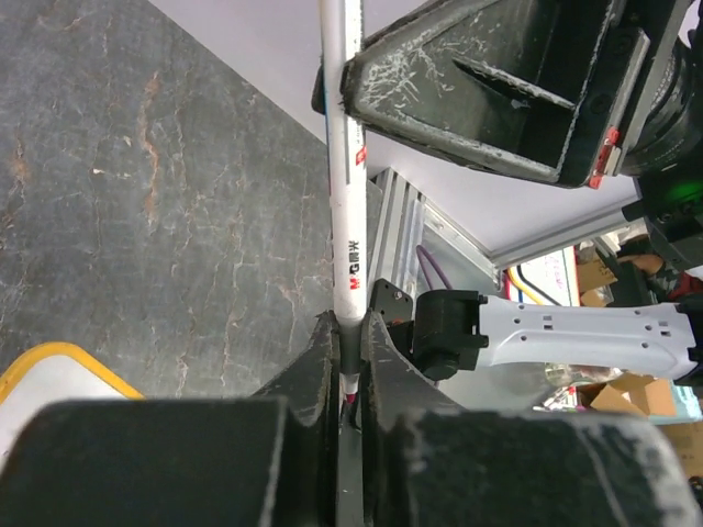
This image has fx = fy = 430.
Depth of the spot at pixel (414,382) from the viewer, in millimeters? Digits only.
90
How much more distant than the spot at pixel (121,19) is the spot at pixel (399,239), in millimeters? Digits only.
202
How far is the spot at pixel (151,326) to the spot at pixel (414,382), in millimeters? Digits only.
343
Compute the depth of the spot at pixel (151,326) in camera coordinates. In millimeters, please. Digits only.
373
